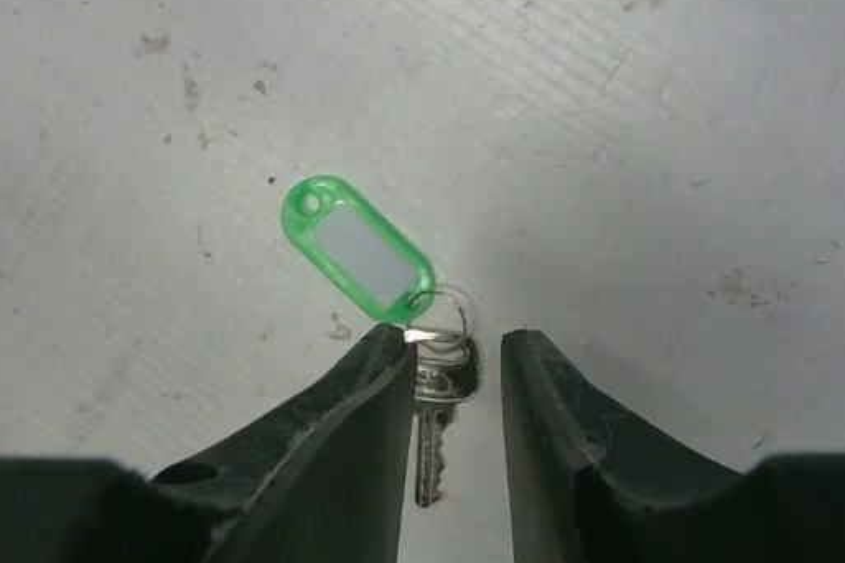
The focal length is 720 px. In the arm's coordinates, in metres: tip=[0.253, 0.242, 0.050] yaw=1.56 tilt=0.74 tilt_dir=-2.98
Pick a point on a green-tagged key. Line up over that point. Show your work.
Green-tagged key: at (345, 236)
Spot straight below the gripper: (484, 291)
Offset right in the picture ≈ -0.039 m
Offset up in the picture ≈ 0.015 m
Picture right, in the arm's axes = (cos(yaw), sin(yaw)) = (cos(1.56), sin(1.56)) = (0.011, 1.000)
Picture up, in the arm's axes = (-sin(yaw), cos(yaw)) = (-1.000, 0.011)
Move = offset right × picture right + offset up × picture up = -0.039 × (0.011, 1.000) + 0.015 × (-1.000, 0.011) = (-0.015, -0.039) m
Target = tip + move = (0.253, 0.242) + (-0.015, -0.039) = (0.238, 0.203) m
Distance to move = √((-0.015)² + (-0.039)²) = 0.042 m
Lined up already (within 0.02 m)? 0.042 ≥ 0.02, so no
